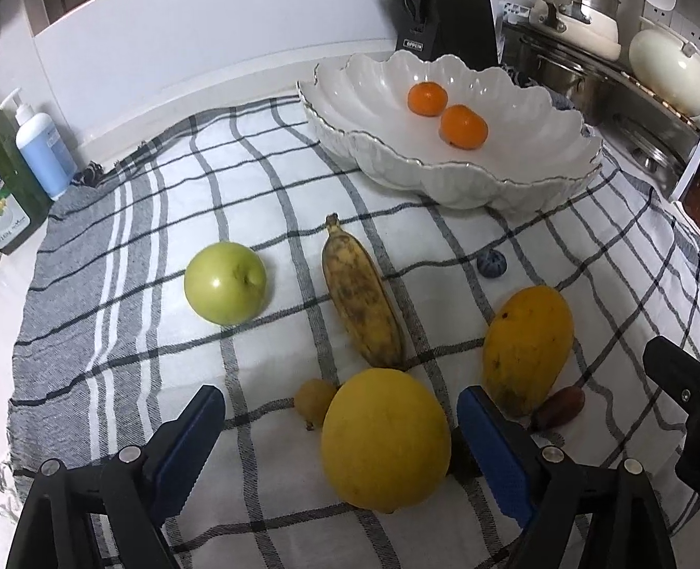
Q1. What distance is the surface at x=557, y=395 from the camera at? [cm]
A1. About 14.1 cm.

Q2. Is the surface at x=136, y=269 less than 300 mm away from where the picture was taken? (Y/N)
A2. Y

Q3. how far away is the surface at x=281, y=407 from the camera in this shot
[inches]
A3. Close to 6.1 in.

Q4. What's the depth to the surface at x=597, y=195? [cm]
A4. 26.6 cm from the camera.

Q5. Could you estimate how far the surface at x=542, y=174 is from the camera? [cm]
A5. I'd estimate 25.2 cm.

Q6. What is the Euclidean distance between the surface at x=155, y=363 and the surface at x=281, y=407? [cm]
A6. Around 8.9 cm, point to point.

